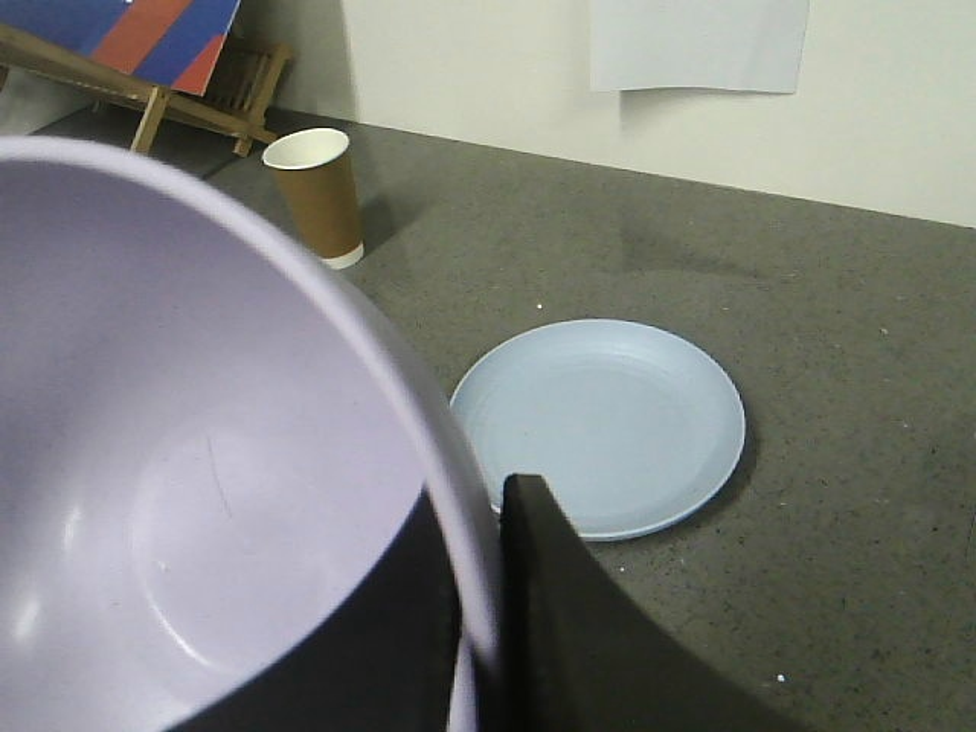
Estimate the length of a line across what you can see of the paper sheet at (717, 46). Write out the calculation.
Physical span ≈ 20.1 cm
Edge pixels: (592, 46), (801, 46)
Span in pixels = 801 - 592 = 209 px
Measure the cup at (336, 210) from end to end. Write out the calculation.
Physical span ≈ 14.7 cm
Edge pixels: (297, 133), (361, 258)
Span in pixels = √((361 - 297)² + (258 - 133)²) = 140 px
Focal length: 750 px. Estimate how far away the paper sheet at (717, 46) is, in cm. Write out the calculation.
Distance from the camera = focal length × physical span / span in pixels = 750 × 20.1 / 209 = 72.1 cm
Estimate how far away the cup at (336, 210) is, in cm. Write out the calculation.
Distance from the camera = focal length × physical span / span in pixels = 750 × 14.7 / 140 = 78.8 cm
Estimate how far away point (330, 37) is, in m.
1.076
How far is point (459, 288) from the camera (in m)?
0.772
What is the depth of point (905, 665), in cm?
42.8
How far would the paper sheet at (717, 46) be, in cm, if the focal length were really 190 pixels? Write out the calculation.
Distance from the camera = focal length × physical span / span in pixels = 190 × 20.1 / 209 = 18.3 cm
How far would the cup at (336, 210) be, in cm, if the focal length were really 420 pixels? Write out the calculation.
Distance from the camera = focal length × physical span / span in pixels = 420 × 14.7 / 140 = 44.1 cm
